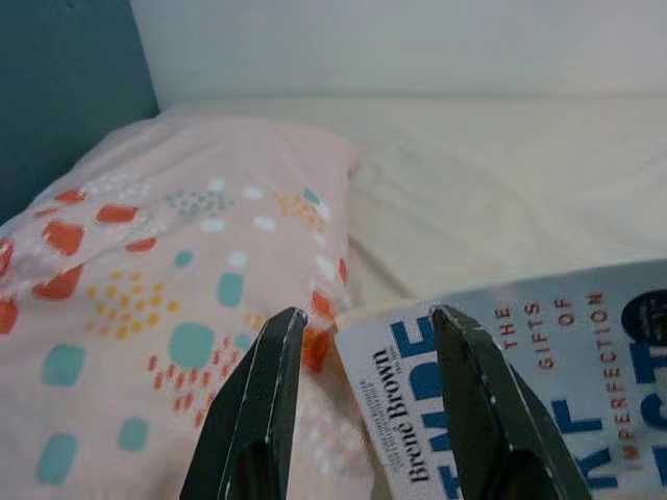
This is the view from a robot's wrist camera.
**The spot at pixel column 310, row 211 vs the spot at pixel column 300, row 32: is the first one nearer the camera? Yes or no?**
Yes.

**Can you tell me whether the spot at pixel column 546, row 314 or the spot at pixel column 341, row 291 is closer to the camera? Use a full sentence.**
In the comparison between the spot at pixel column 546, row 314 and the spot at pixel column 341, row 291, the closer to the camera is the spot at pixel column 546, row 314.

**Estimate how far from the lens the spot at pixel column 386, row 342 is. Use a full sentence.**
The estimated depth of the spot at pixel column 386, row 342 from the camera is 26.4 centimetres.

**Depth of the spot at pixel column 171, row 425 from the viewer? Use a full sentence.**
The spot at pixel column 171, row 425 lies at roughly 23.4 centimetres from the camera.

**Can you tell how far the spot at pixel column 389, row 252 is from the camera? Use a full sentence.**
The depth at the spot at pixel column 389, row 252 is 53.6 centimetres.

